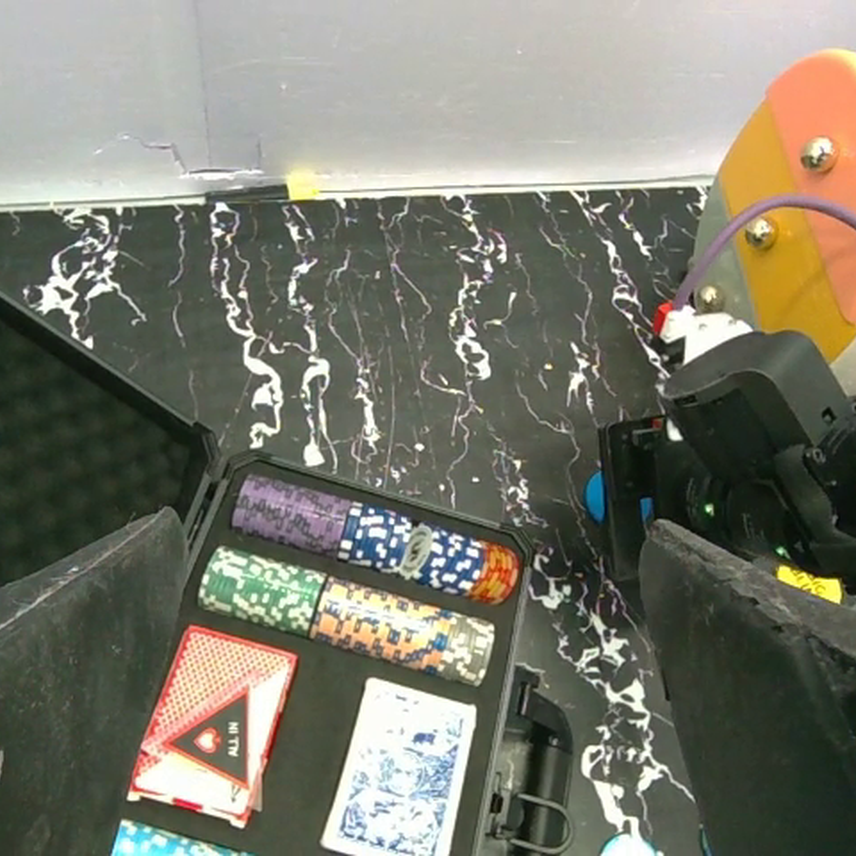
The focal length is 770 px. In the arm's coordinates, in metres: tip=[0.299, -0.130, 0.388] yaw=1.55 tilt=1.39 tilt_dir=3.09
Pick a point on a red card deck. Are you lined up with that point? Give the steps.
Red card deck: at (204, 748)
Going straight down, the gripper lands at: (316, 746)
Offset right in the picture: about -0.060 m
Offset up in the picture: about -0.003 m
Picture right, in the arm's axes = (cos(yaw), sin(yaw)) = (cos(1.55), sin(1.55)) = (0.021, 1.000)
Picture up, in the arm's axes = (-sin(yaw), cos(yaw)) = (-1.000, 0.021)
Move = offset right * picture right + offset up * picture up = -0.060 * (0.021, 1.000) + (-0.003) * (-1.000, 0.021) = (0.002, -0.060) m
Goal = tip + move = (0.299, -0.130) + (0.002, -0.060) = (0.301, -0.190) m
Length of the move = sqrt(0.002^2 + (-0.060)^2) = 0.060 m
Lined up (within 0.02 m)? 0.060 >= 0.02, so no
